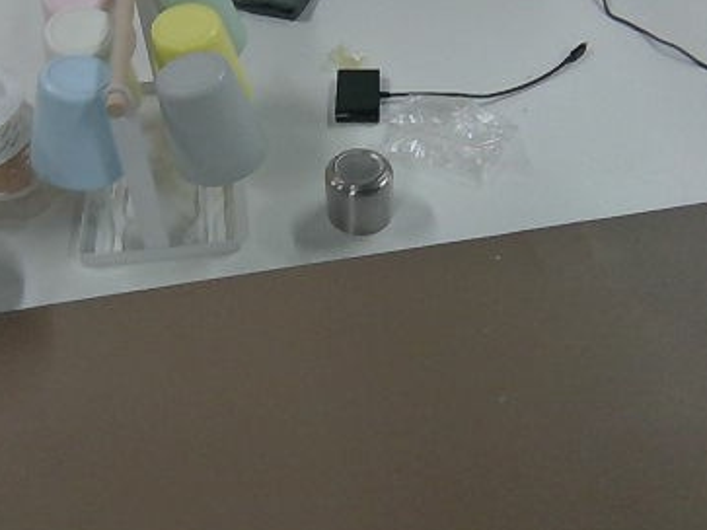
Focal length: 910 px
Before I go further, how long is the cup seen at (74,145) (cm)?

It measures roughly 9.7 centimetres.

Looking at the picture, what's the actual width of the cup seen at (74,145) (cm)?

5.7 centimetres

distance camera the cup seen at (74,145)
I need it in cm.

The cup seen at (74,145) sits about 64.5 centimetres away.

